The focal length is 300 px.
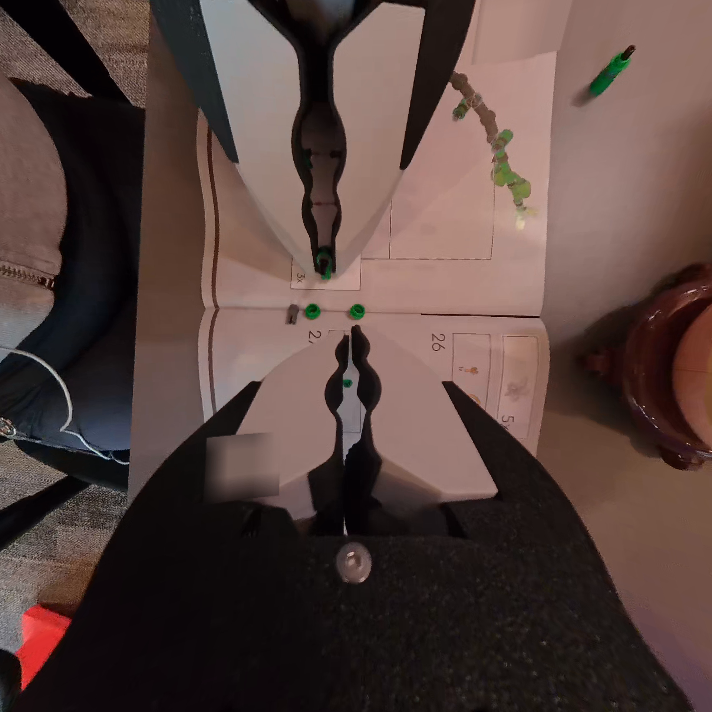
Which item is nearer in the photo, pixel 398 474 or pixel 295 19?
pixel 398 474

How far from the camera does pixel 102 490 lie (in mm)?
921

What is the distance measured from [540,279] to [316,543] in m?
0.157

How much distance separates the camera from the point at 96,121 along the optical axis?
0.964 feet

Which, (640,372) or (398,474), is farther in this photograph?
(640,372)

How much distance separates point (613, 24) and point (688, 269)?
0.122 metres

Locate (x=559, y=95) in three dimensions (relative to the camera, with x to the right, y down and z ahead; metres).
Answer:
(0.099, -0.127, 0.146)

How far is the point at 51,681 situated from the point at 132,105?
45.2 cm

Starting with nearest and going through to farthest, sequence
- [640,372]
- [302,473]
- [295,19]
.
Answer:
[302,473] < [295,19] < [640,372]

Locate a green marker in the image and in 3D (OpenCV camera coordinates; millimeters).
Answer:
(610, 73), at (115, -127, 134)

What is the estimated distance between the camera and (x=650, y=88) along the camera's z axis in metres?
0.143

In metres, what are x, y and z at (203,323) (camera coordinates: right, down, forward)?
(-0.083, -0.018, 0.162)

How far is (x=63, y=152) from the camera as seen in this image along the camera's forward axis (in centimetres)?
25.3

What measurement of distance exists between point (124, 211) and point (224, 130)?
0.266 m

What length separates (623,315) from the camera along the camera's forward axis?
0.488 ft

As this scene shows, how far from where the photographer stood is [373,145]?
0.107 meters

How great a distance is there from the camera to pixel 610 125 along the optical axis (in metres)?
0.145

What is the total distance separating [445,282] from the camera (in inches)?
6.05
